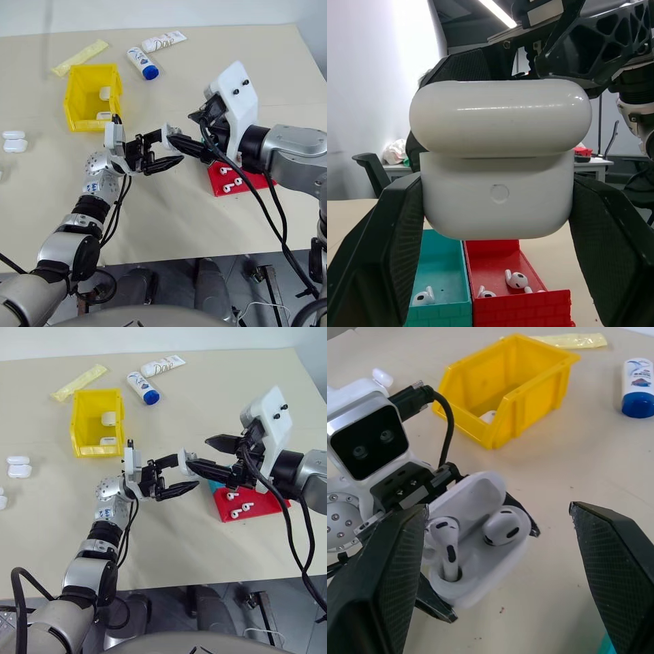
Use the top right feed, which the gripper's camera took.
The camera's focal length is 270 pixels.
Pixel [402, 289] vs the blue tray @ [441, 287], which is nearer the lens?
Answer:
pixel [402, 289]
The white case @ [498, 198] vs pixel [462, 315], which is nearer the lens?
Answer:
the white case @ [498, 198]
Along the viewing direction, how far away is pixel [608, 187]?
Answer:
approx. 8.0cm
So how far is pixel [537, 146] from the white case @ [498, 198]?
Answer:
approx. 2.1cm
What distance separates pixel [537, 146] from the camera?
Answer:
approx. 7.6cm
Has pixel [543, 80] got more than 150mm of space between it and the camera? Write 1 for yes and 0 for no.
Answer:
0
